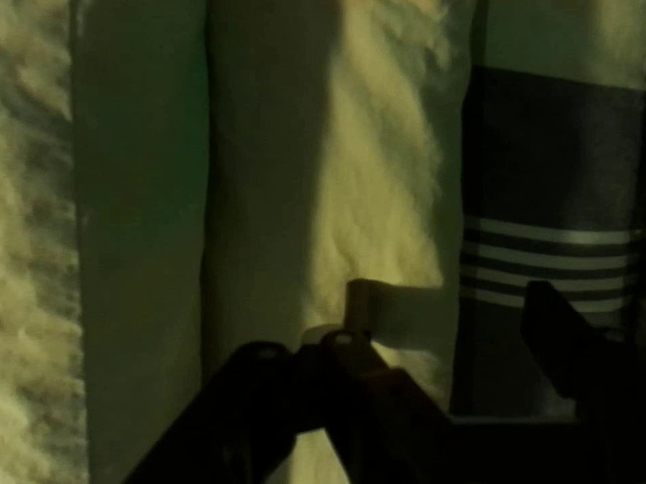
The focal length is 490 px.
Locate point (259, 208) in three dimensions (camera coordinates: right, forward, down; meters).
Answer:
(-0.021, 0.165, -0.011)

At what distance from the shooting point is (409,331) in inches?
6.51

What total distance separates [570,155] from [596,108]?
0.069ft

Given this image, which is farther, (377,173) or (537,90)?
(537,90)

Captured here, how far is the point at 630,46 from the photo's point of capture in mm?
189

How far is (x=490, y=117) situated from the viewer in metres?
0.195

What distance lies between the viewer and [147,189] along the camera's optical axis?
13.6 cm

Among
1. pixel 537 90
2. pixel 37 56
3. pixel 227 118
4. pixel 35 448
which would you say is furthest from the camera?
pixel 537 90

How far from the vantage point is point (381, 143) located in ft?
0.491

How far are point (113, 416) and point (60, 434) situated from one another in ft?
0.042

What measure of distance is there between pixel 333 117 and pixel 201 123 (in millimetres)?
41

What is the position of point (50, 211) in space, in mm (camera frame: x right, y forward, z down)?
(-62, 117, -7)

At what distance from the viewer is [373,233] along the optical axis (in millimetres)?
157

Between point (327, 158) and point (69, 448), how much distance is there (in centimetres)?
10.7

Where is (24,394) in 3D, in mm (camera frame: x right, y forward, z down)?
(-75, 130, 38)

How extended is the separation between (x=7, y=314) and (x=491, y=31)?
0.182m

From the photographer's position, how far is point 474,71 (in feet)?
0.627

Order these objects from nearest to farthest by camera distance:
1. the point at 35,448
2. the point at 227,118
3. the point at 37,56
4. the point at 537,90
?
1. the point at 37,56
2. the point at 35,448
3. the point at 227,118
4. the point at 537,90

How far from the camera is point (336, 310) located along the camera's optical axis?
167 mm

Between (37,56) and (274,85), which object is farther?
(274,85)

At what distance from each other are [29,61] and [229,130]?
6.2 cm

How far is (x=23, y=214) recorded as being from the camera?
11.6 centimetres
